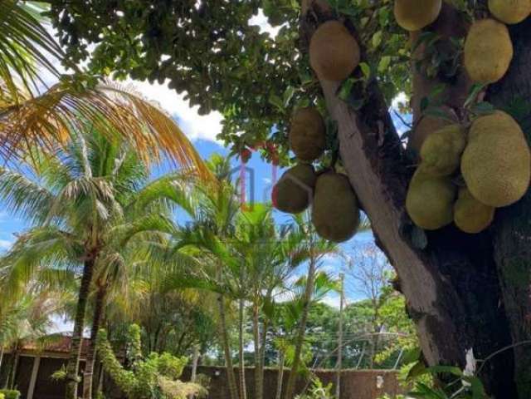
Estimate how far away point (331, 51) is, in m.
1.638
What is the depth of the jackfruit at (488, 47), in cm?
140.8
